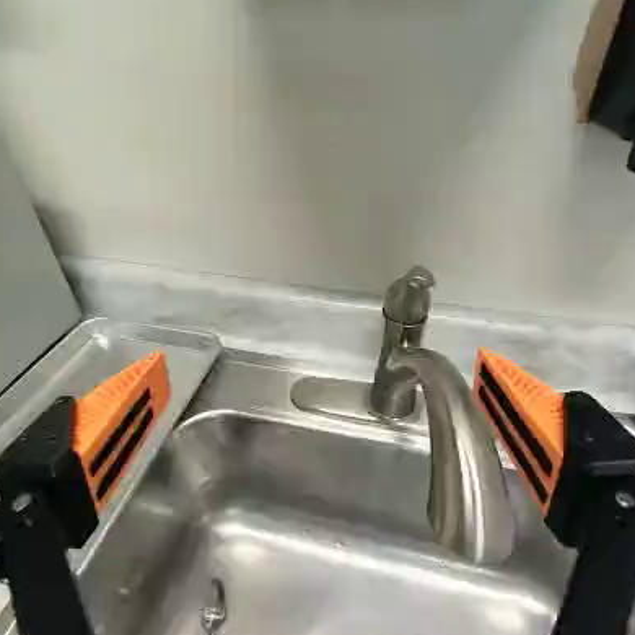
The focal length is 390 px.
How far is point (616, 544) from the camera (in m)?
0.092
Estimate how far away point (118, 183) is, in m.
0.530
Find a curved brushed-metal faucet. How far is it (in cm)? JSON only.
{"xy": [471, 516], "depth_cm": 22.5}
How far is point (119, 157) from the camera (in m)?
0.507
